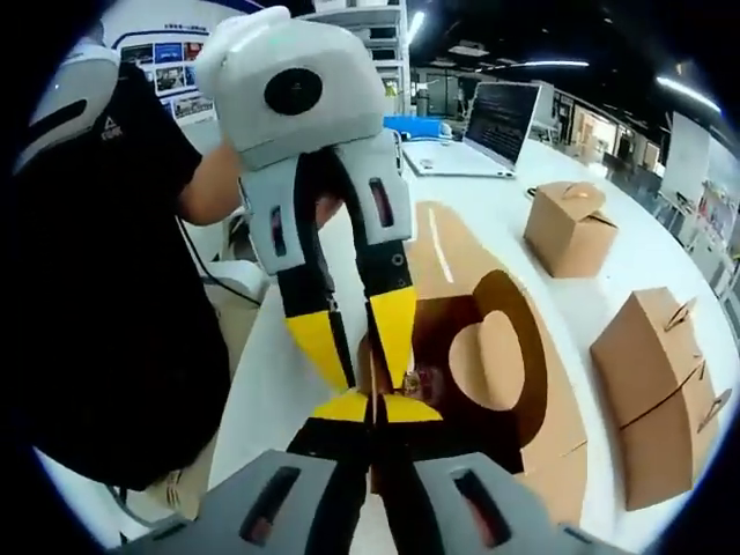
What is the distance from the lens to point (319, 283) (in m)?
0.112

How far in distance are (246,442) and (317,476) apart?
0.146 meters

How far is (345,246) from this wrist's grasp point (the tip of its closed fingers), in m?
0.217

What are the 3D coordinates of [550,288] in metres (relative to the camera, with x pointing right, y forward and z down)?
(0.209, 0.235, 0.011)

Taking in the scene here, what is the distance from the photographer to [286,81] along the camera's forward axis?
6.5 cm

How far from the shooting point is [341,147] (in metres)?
0.109

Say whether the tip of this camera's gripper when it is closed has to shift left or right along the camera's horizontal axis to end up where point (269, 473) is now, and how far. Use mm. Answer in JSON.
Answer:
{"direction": "left", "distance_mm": 40}

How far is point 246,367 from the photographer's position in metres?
0.190

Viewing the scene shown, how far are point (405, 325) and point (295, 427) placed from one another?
0.409ft

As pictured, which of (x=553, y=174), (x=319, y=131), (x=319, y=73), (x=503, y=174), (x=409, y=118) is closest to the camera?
(x=319, y=73)

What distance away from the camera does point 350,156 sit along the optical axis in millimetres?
110

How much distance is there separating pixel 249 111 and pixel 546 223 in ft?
1.061

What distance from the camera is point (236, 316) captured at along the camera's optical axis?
406 mm

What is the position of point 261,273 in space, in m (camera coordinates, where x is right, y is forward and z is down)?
(-0.235, 0.465, -0.012)

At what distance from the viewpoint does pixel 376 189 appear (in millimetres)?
111

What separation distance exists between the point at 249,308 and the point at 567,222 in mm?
525

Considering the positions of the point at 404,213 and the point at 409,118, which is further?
the point at 409,118

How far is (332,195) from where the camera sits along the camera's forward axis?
5.43 inches

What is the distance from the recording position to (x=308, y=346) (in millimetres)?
110

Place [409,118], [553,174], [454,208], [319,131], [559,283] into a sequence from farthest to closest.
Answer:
[409,118], [553,174], [454,208], [559,283], [319,131]

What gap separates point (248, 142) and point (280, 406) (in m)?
0.182

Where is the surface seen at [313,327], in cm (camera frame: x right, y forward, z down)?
(-2.9, 11.0, 2.3)

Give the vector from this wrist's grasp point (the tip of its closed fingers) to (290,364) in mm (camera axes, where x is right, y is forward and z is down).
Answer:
(-85, 65, 19)

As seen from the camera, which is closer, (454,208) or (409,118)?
(454,208)

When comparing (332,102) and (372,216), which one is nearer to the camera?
(332,102)

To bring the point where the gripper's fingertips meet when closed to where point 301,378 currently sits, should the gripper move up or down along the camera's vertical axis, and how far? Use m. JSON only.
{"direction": "down", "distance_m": 0.027}

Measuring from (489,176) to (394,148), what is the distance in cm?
50.5
